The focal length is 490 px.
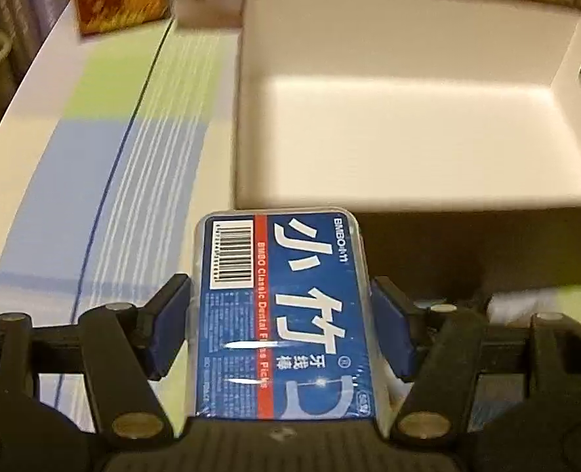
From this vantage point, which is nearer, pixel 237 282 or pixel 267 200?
pixel 237 282

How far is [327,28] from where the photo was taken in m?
0.41

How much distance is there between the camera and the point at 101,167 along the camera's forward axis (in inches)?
15.46

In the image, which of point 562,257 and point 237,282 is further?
point 562,257

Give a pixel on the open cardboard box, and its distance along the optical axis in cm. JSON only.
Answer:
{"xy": [524, 233], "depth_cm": 26.4}

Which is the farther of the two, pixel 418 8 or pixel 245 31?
pixel 418 8

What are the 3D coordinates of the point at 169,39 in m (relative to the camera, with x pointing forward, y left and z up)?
(0.495, 0.134, 0.214)

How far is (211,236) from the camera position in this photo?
0.472 feet

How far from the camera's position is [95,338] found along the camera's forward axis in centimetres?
8.8

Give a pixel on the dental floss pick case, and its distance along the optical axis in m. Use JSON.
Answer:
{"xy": [285, 318], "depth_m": 0.127}

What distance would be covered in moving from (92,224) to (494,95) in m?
0.41

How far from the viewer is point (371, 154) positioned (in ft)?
1.36

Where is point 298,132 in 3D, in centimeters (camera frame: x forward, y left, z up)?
(42.4, -0.7, 9.1)

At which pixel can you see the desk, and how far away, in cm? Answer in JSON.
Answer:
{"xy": [111, 145], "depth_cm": 40.7}

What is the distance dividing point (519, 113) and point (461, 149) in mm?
99

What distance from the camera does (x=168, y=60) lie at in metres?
0.47

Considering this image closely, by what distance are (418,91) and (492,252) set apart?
0.781 ft

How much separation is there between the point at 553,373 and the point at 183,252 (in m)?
0.31

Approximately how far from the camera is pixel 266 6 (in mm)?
390

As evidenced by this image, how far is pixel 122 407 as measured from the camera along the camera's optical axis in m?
0.07
